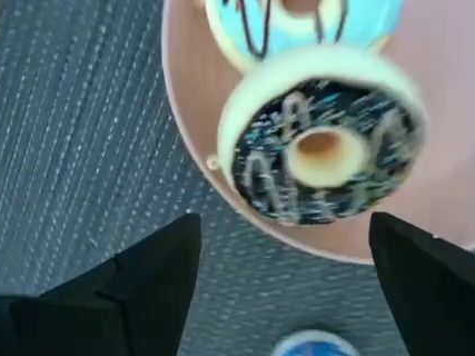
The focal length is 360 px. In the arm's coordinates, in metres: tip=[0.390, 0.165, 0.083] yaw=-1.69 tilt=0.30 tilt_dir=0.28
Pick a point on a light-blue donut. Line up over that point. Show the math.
Light-blue donut: pixel (303, 5)
Spot straight below the gripper: (292, 205)
Gap right in the image: about 0.004 m
Gap up in the image: about 0.082 m
Image right, in the arm's axes = (cos(yaw), sin(yaw)) = (cos(-1.69), sin(-1.69)) = (-0.119, -0.993)
Image up, in the arm's axes = (-sin(yaw), cos(yaw)) = (0.993, -0.119)
Move = gap right * image right + gap up * image up = 0.004 * (-0.119, -0.993) + 0.082 * (0.993, -0.119) = (0.081, -0.014) m
Target = tip + move = (0.390, 0.165) + (0.081, -0.014) = (0.471, 0.151) m
Length of the move = sqrt(0.081^2 + (-0.014)^2) = 0.082 m
Lined up already (within 0.02 m)? 0.082 >= 0.02, so no
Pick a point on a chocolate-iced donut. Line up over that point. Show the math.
Chocolate-iced donut: pixel (320, 150)
Spot straight below the gripper: (292, 205)
Gap right in the image: about 0.011 m
Gap up in the image: about 0.023 m
Image right, in the arm's axes = (cos(yaw), sin(yaw)) = (cos(-1.69), sin(-1.69)) = (-0.119, -0.993)
Image up, in the arm's axes = (-sin(yaw), cos(yaw)) = (0.993, -0.119)
Move = gap right * image right + gap up * image up = 0.011 * (-0.119, -0.993) + 0.023 * (0.993, -0.119) = (0.022, -0.014) m
Target = tip + move = (0.390, 0.165) + (0.022, -0.014) = (0.412, 0.151) m
Length of the move = sqrt(0.022^2 + (-0.014)^2) = 0.026 m
Lined up already (within 0.02 m)? 0.026 >= 0.02, so no
